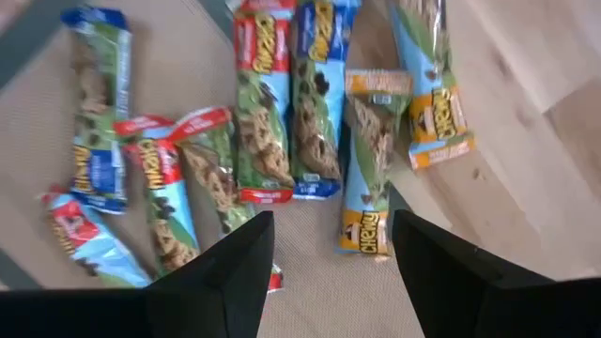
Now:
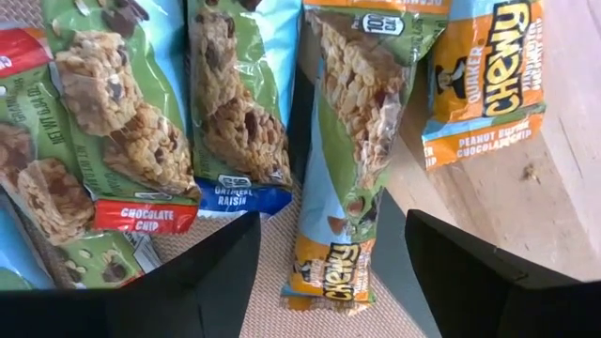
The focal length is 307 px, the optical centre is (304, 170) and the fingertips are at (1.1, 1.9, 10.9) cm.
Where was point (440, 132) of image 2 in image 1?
[418, 149]
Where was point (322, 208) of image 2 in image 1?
[357, 191]
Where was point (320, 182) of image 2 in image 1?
[356, 176]
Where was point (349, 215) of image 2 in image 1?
[372, 193]
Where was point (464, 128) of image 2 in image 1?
[430, 146]
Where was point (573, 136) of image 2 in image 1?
[498, 152]
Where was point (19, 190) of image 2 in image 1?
[208, 182]
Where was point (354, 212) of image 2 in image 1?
[375, 191]
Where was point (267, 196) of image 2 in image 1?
[326, 187]
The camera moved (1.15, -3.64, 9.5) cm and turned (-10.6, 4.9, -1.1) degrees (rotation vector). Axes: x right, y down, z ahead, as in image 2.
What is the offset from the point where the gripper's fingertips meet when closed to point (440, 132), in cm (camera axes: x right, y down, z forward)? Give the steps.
Same point in image 1: (418, 149)
Lens distortion: small
With the camera's turn undone = (418, 149) rotated by (10.6, -4.9, 1.1) degrees = (393, 94)
Shift in x = 393 − 440 = -47 px
Pixels from centre = 393 − 304 = 89 px
Depth = (focal length × move right − pixels from centre × move ahead) / shift = (307 × 1.15 − 89 × 9.5) / (-47) = (353.05 − 845.5) / (-47) = -492.45 / (-47) = 10.5 cm
Right of the camera = (x − centre x) × depth / focal length = (440 − 304) × 10.5 / 307 = 4.7 cm
Down from the camera = (y − centre y) × depth / focal length = (132 − 170) × 10.5 / 307 = -1.3 cm
Offset = (right, down, depth) − fingertips = (4.7, -1.3, 10.5) − (1.1, 1.9, 10.9) = (3.6, -3.2, -0.4) cm
Is that point where the fingertips would close? no
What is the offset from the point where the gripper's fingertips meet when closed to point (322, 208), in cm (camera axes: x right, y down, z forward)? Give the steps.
Same point in image 1: (357, 191)
Lens distortion: small
With the camera's turn undone = (357, 191) rotated by (10.6, -4.9, 1.1) degrees = (331, 135)
Shift in y = 135 − 208 = -73 px
Pixels from centre = 135 − 170 = -35 px
Depth = (focal length × move down − pixels from centre × move ahead) / shift = (307 × (-3.64) − (-35) × 9.5) / (-73) = (-1117.48 − (-332.5)) / (-73) = -784.98 / (-73) = 10.8 cm
Right of the camera = (x − centre x) × depth / focal length = (322 − 304) × 10.8 / 307 = 0.6 cm
Down from the camera = (y − centre y) × depth / focal length = (208 − 170) × 10.8 / 307 = 1.3 cm
Offset = (right, down, depth) − fingertips = (0.6, 1.3, 10.8) − (1.1, 1.9, 10.9) = (-0.5, -0.6, -0.1) cm
Is that point where the fingertips would close? yes
